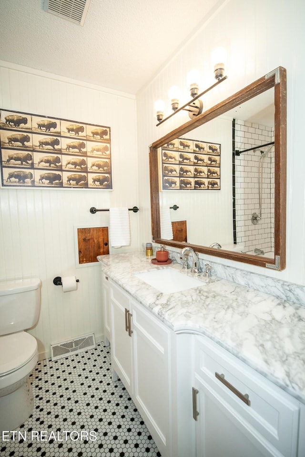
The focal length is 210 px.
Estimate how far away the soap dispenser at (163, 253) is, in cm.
168.9
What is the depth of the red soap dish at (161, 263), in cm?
170.9
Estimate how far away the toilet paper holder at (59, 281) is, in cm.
191.1
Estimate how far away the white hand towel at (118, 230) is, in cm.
207.6
